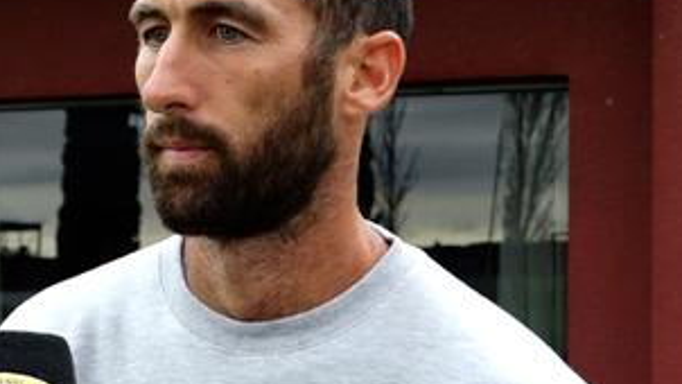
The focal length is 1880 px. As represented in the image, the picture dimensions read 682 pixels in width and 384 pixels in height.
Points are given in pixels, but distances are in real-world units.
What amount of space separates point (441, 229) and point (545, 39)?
0.85 metres

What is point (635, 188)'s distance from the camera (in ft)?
20.1

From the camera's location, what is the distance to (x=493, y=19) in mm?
6404

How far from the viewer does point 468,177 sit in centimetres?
671

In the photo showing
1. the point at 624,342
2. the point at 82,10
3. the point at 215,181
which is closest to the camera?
the point at 215,181

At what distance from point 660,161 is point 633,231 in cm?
40

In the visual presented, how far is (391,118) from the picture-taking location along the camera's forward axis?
269 inches

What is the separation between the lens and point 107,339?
2.36 meters

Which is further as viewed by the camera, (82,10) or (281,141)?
(82,10)

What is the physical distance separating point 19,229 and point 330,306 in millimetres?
5640

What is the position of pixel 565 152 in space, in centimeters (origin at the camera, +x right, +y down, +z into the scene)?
(76, -13, 645)

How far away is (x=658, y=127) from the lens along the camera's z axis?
579 centimetres

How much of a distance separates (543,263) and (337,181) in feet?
14.1

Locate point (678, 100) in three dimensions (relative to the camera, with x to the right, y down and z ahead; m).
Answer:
(1.00, -0.27, 5.72)

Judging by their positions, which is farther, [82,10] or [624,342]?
[82,10]

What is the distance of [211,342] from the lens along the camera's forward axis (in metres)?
2.27

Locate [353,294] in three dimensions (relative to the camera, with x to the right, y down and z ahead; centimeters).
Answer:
(1, 12, 224)

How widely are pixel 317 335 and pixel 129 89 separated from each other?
500 centimetres

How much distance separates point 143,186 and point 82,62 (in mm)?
550

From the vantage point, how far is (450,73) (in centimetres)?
649

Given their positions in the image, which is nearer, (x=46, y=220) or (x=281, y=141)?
(x=281, y=141)

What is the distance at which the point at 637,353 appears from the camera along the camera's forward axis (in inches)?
239

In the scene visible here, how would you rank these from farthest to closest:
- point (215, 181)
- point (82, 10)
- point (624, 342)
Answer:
1. point (82, 10)
2. point (624, 342)
3. point (215, 181)
